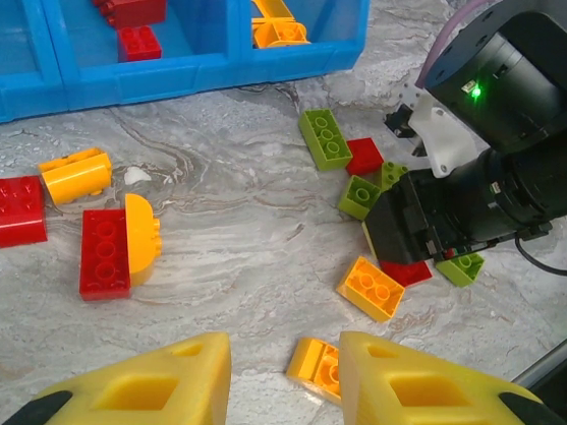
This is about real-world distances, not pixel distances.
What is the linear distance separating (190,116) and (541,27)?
29.7cm

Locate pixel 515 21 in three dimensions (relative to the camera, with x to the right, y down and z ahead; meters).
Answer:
(0.108, -0.088, 0.182)

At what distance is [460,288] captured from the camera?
38.8 cm

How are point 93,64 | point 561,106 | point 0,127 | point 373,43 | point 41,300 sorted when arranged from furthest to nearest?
point 373,43 > point 93,64 > point 0,127 > point 41,300 > point 561,106

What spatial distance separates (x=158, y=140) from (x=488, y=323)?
353 millimetres

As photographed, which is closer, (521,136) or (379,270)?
(521,136)

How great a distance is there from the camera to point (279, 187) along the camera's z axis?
381 mm

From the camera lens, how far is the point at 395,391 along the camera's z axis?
68 mm

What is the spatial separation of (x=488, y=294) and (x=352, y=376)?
373 millimetres

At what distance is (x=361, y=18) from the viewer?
420 mm

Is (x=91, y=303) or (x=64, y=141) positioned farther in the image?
(x=64, y=141)

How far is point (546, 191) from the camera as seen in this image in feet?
0.749

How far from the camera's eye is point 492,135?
21.8 cm

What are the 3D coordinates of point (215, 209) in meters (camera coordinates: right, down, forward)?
(-0.060, -0.002, 0.349)

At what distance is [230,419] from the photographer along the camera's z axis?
0.907ft

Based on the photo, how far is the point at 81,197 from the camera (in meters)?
0.319

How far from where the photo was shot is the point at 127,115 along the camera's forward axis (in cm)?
36.9

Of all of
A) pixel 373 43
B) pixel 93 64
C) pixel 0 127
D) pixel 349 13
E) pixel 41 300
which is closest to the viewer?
pixel 41 300

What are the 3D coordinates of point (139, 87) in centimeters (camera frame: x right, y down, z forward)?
(-12.4, -10.8, 34.1)

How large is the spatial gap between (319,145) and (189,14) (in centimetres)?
19.8

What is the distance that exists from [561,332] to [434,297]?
144 millimetres

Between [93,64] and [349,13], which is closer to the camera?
[93,64]

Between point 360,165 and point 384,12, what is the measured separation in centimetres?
32.5
